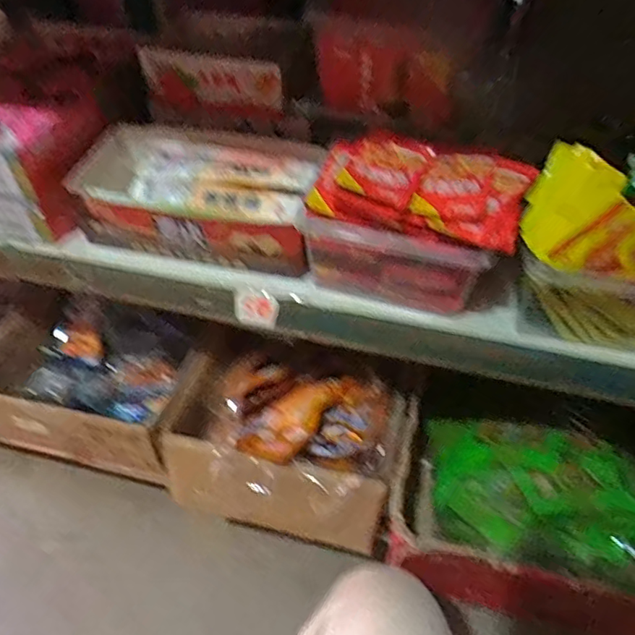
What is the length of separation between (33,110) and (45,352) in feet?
1.122

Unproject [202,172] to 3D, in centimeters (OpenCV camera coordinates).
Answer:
(-12.8, -16.1, 57.9)

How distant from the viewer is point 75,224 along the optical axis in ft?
1.879

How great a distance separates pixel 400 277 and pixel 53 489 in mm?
738

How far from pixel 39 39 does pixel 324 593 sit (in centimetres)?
86.1

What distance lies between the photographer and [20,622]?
765 mm

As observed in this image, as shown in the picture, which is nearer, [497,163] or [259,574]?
[497,163]

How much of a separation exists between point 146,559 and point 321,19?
0.799 m

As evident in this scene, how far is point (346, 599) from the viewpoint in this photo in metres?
0.452

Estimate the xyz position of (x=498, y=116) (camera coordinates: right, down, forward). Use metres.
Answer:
(0.213, -0.235, 0.612)

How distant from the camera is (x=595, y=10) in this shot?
422mm

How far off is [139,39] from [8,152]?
0.316 meters

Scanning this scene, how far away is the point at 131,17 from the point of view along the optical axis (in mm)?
709

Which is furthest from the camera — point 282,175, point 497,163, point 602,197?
point 282,175

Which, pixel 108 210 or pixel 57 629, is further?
pixel 57 629

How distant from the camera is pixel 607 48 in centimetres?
46.7

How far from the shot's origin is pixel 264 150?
0.595 m

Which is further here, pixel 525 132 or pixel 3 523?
pixel 3 523

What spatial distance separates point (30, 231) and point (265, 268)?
0.883ft

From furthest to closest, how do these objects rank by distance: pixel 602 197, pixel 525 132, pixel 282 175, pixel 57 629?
1. pixel 57 629
2. pixel 525 132
3. pixel 282 175
4. pixel 602 197

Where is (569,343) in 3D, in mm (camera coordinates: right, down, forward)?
(245, 26, 507)

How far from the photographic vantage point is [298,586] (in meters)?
0.807

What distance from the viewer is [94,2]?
730 mm
